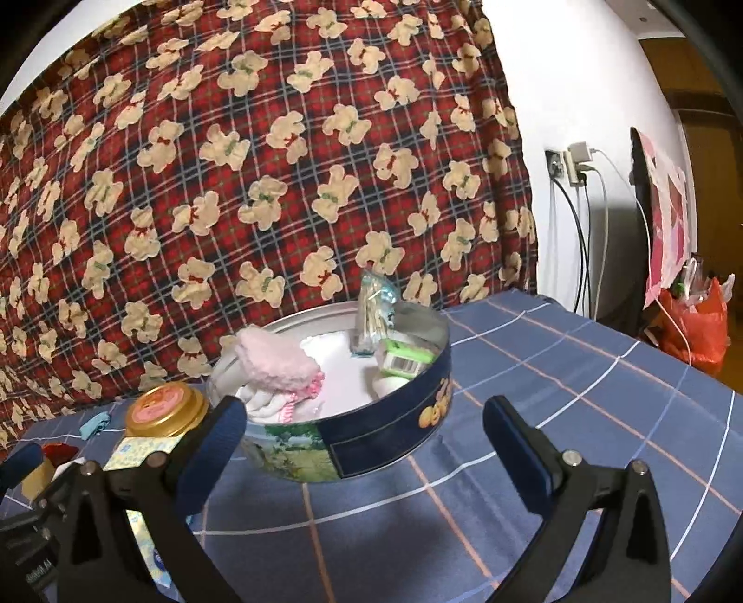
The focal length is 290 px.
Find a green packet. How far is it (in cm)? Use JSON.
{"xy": [398, 359], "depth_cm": 26.4}
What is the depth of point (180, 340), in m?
0.37
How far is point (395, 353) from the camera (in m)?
0.26
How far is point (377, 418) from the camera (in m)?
0.19
